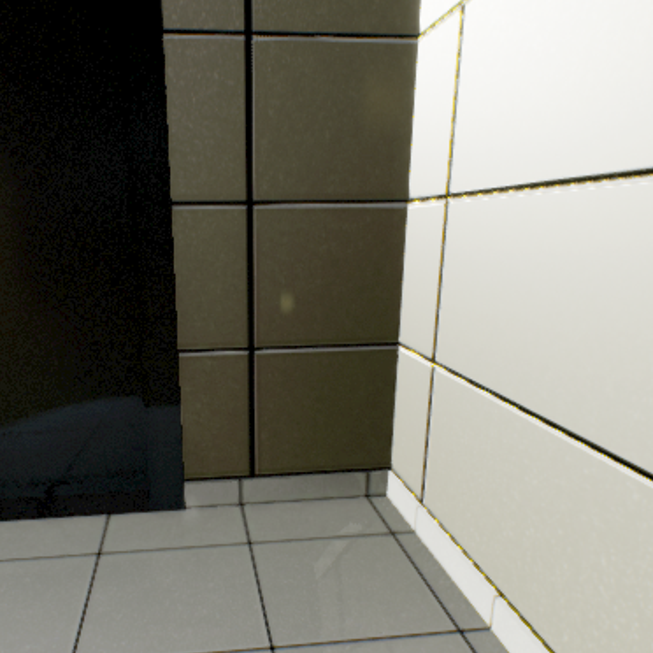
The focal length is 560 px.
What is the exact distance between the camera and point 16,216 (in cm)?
185

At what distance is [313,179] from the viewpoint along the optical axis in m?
1.98

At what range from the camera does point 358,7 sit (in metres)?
1.93

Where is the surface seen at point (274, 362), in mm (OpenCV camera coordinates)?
(-199, 140, 2044)

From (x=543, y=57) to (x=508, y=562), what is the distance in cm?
117

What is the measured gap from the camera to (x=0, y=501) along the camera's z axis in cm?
197

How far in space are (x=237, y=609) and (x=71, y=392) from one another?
3.40ft

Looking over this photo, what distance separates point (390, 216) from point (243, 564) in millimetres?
1278

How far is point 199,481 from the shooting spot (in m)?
2.04

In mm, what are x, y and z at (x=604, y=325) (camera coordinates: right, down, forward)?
(511, 9, 1153)

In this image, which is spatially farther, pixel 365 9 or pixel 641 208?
pixel 365 9

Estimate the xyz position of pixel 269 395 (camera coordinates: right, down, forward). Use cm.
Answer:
(-22, 26, 206)

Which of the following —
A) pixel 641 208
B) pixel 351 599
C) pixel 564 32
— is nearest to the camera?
pixel 641 208

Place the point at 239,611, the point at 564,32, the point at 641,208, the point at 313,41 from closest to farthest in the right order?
the point at 641,208 → the point at 564,32 → the point at 239,611 → the point at 313,41

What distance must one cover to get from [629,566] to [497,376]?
545 millimetres

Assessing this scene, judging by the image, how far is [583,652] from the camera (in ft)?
3.84

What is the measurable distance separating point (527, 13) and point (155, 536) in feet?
5.87

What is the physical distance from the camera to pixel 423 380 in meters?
1.94

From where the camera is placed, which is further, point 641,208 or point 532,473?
point 532,473

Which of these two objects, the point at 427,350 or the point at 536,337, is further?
the point at 427,350

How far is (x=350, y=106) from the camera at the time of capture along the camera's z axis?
1.97 meters

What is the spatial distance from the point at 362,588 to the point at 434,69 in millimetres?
1579

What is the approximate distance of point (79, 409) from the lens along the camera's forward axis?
78.8 inches
